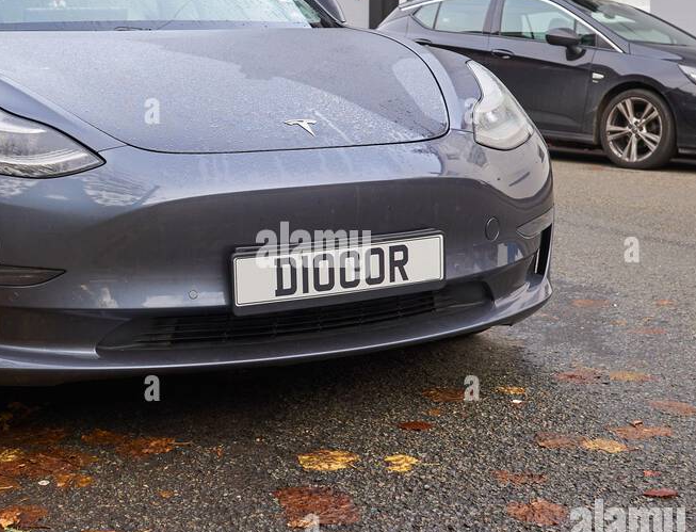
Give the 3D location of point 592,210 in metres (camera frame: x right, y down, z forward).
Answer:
(1.58, -0.36, 8.68)

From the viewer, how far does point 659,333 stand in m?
4.91

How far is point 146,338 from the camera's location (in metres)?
3.31

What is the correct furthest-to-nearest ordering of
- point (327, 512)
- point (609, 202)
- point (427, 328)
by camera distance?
point (609, 202), point (427, 328), point (327, 512)

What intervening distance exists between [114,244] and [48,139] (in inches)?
12.7

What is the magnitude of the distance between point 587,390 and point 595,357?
1.46 feet

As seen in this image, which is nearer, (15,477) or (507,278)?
(15,477)

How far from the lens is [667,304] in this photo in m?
5.46

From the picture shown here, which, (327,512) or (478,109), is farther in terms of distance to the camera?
(478,109)

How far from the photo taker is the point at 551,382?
4.17 meters

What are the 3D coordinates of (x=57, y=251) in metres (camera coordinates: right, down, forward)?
(-0.71, -0.04, 3.21)

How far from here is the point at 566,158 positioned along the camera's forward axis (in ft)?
42.4

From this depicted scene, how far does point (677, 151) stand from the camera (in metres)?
11.6

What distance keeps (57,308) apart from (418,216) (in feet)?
3.22

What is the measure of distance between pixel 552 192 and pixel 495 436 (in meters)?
0.88

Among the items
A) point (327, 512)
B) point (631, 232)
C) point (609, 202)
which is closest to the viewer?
point (327, 512)

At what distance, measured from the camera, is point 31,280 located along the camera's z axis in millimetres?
3223

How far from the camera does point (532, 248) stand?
398 cm

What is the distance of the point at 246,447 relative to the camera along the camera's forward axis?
11.4 feet

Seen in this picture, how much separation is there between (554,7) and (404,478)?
9.96 meters

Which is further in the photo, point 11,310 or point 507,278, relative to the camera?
point 507,278

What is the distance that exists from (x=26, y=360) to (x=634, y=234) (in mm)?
4968

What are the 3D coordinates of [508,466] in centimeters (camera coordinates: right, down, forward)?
(41, 51, 337)
